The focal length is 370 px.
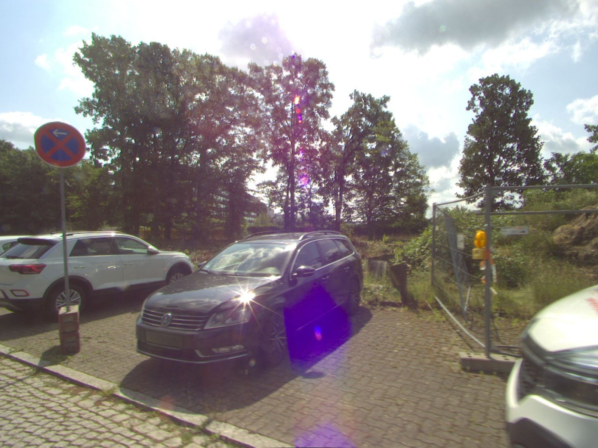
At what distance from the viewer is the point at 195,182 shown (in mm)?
48422

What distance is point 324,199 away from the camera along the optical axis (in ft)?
161

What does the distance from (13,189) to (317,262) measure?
80873 millimetres

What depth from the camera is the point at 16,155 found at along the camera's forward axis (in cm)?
6440

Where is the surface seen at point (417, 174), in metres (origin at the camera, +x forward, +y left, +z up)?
(47.23, -15.39, 6.15)

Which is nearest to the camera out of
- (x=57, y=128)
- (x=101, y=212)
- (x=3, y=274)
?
(x=57, y=128)

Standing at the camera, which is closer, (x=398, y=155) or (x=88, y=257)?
(x=88, y=257)

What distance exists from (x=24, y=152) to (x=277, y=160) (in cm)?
4786

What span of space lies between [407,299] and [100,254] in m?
6.34

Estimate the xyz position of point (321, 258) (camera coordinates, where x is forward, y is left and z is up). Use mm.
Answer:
(5718, -359, -513)

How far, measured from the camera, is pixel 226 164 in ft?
168

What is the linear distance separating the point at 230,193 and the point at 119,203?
22.8 metres

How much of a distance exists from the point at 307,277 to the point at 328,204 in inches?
1762

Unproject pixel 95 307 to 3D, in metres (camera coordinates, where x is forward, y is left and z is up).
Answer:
(8.01, 4.39, -1.73)

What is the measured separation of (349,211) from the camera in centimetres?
4823

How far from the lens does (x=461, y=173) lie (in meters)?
52.1

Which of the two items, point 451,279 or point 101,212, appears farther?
point 101,212

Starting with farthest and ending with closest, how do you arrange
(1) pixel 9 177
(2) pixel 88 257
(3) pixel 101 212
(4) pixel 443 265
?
(1) pixel 9 177 > (3) pixel 101 212 > (4) pixel 443 265 > (2) pixel 88 257

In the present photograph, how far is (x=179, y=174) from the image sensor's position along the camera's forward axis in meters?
48.7

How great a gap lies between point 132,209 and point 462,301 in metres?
53.7

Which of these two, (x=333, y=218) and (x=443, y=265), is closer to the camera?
(x=443, y=265)

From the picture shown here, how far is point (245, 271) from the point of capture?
20.9 ft

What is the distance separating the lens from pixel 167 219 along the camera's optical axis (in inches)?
2102
